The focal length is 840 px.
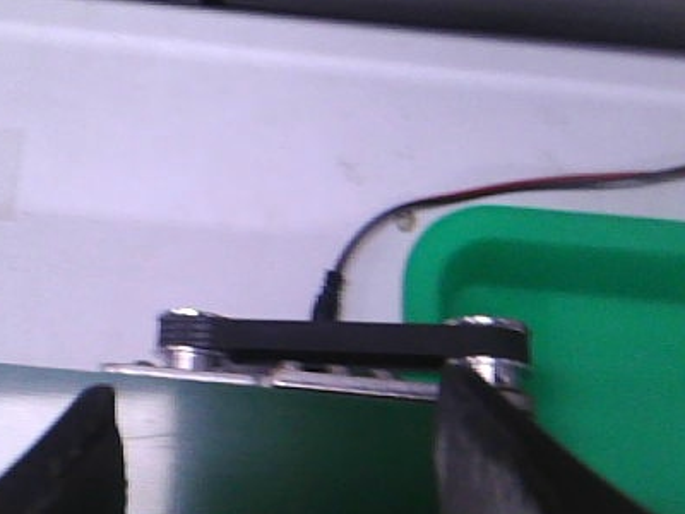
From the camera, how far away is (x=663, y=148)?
37.5cm

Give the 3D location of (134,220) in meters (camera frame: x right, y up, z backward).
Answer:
(-0.083, 0.015, -0.330)

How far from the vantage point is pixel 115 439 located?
10.4cm

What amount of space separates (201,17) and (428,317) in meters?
0.18

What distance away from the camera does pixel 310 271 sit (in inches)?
13.05

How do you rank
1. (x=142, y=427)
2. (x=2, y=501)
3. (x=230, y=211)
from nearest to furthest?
(x=2, y=501)
(x=142, y=427)
(x=230, y=211)

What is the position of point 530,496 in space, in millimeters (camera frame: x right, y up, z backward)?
(18, -23, -84)

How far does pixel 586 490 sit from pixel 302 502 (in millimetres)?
167

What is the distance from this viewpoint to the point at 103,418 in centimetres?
9.9

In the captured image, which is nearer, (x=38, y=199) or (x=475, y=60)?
(x=38, y=199)

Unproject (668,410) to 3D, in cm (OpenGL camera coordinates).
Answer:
(12.3, -5.8, -33.8)

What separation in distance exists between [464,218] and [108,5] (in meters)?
0.19

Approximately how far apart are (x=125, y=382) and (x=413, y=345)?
0.288 ft

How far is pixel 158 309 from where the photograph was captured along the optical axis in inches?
12.45

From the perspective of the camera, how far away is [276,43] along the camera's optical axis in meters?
0.37

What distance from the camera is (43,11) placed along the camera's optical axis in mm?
361

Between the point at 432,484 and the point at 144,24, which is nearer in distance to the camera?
the point at 432,484

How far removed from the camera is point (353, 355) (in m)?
0.26

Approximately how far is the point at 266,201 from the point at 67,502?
10.27 inches

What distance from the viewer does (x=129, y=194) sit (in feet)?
1.10

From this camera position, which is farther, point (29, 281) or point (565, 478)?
point (29, 281)

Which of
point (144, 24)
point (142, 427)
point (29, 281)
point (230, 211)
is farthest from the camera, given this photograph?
point (144, 24)

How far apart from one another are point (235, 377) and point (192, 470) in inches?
1.13
